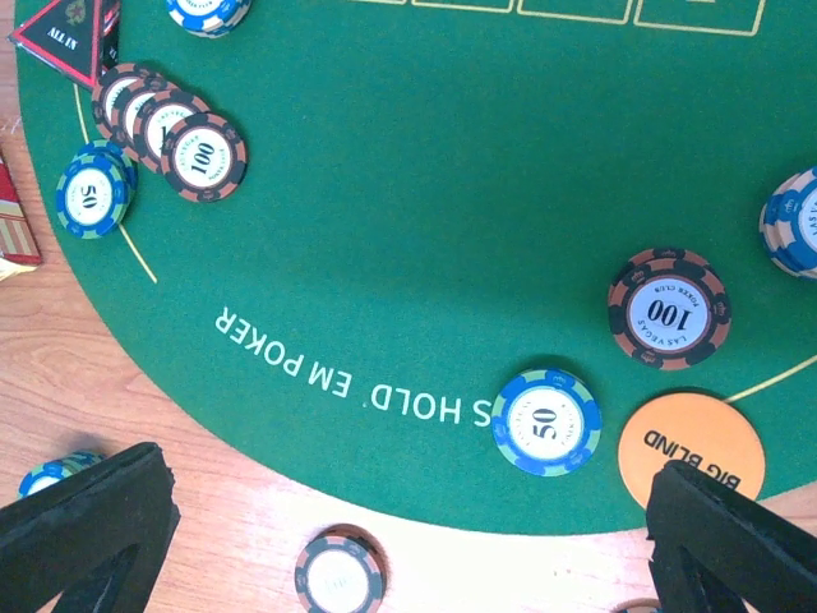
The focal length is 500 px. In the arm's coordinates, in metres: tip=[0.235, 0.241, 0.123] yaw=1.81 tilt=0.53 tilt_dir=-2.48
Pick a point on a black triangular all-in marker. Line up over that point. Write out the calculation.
Black triangular all-in marker: pixel (72, 35)
Going straight down, the gripper lands at: (480, 398)
Offset right in the image ≈ -0.197 m
Offset up in the image ≈ 0.168 m
Image right, in the arm's axes = (cos(yaw), sin(yaw)) = (cos(1.81), sin(1.81)) = (-0.237, 0.972)
Image up, in the arm's axes = (-sin(yaw), cos(yaw)) = (-0.972, -0.237)
Move = offset right × image right + offset up × image up = -0.197 × (-0.237, 0.972) + 0.168 × (-0.972, -0.237) = (-0.117, -0.231) m
New position = tip + move = (0.235, 0.241) + (-0.117, -0.231) = (0.118, 0.010) m
Distance to move = √((-0.117)² + (-0.231)²) = 0.259 m
Lined up already (within 0.02 m)? 0.259 ≥ 0.02, so no
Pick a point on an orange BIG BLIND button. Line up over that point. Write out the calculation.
Orange BIG BLIND button: pixel (696, 428)
Going straight down, the gripper lands at: (480, 398)
Offset right in the image ≈ 0.079 m
Offset up in the image ≈ -0.007 m
Image right, in the arm's axes = (cos(yaw), sin(yaw)) = (cos(1.81), sin(1.81)) = (-0.237, 0.972)
Image up, in the arm's axes = (-sin(yaw), cos(yaw)) = (-0.972, -0.237)
Move = offset right × image right + offset up × image up = 0.079 × (-0.237, 0.972) + (-0.007) × (-0.972, -0.237) = (-0.012, 0.078) m
New position = tip + move = (0.235, 0.241) + (-0.012, 0.078) = (0.223, 0.319) m
Distance to move = √((-0.012)² + 0.078²) = 0.079 m
Lined up already (within 0.02 m)? 0.079 ≥ 0.02, so no
